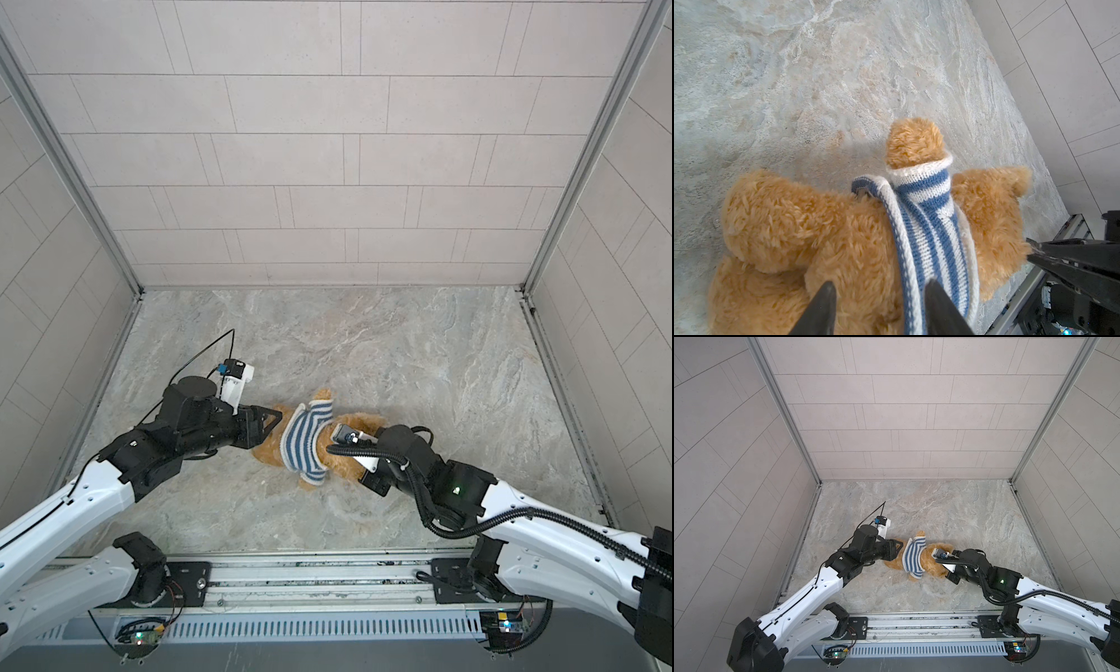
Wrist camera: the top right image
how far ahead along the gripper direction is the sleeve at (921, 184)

2.7 inches

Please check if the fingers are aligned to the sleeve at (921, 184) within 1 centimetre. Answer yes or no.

no

